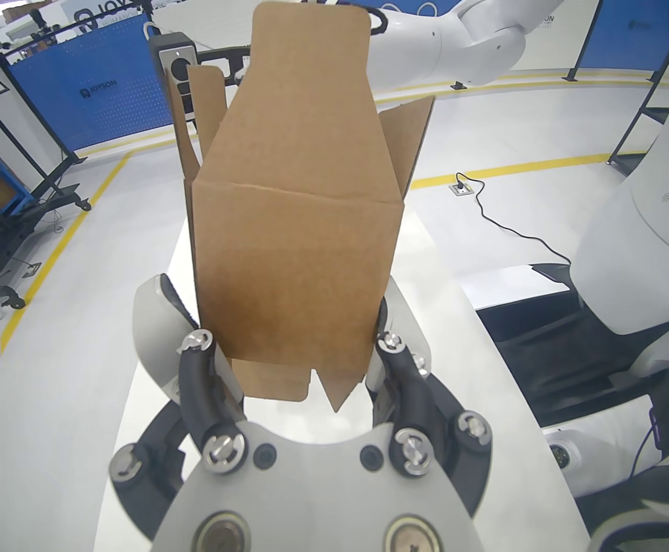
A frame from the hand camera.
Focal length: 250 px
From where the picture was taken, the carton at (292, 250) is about 85mm away.
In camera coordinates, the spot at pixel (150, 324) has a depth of 81mm.
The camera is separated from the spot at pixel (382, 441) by 60mm.
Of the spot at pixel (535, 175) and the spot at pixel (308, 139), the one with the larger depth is the spot at pixel (535, 175).
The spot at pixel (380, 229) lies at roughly 82mm from the camera.
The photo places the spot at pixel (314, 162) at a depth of 75mm.
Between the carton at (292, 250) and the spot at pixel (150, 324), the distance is 53mm.
